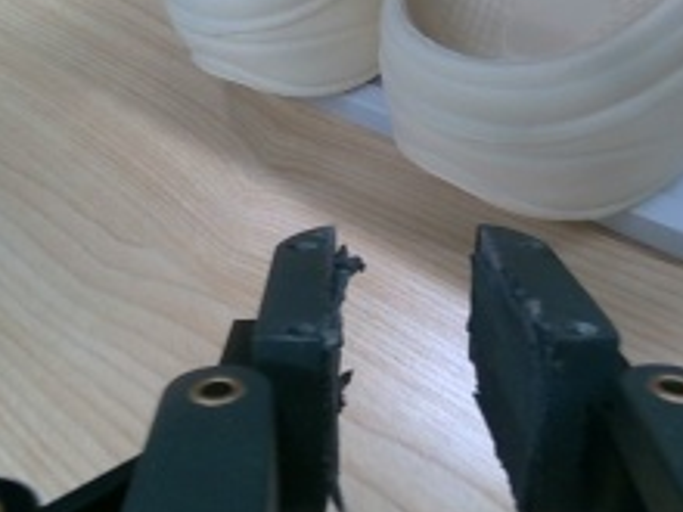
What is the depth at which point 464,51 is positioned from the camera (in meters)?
0.18

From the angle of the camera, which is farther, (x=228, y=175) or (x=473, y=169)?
(x=228, y=175)

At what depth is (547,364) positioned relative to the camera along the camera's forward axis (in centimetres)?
7.6

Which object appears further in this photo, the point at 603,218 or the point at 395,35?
the point at 603,218

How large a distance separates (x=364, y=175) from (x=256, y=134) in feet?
0.16

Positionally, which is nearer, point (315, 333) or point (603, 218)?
point (315, 333)

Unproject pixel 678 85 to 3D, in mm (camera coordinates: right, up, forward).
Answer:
(75, 38, 148)

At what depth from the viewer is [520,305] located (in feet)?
0.28

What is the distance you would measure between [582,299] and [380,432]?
0.349 ft

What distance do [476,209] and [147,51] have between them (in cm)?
16.7

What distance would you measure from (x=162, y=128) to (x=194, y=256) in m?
0.06

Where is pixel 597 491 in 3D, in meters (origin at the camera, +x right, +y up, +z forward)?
(0.030, -0.027, 0.078)

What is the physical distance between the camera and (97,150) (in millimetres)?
266

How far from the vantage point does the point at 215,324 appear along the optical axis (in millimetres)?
210

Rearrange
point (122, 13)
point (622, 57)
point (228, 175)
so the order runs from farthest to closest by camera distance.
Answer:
point (122, 13) → point (228, 175) → point (622, 57)

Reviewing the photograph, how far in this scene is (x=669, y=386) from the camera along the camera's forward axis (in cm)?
7.3

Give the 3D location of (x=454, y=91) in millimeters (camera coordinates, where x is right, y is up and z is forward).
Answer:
(26, 37, 152)

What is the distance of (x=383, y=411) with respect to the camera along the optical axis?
7.13 inches

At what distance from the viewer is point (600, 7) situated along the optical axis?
17.8 centimetres

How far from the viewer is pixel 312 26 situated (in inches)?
7.82

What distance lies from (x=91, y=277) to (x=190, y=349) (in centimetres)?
5.2

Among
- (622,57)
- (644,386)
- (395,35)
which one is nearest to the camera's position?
(644,386)
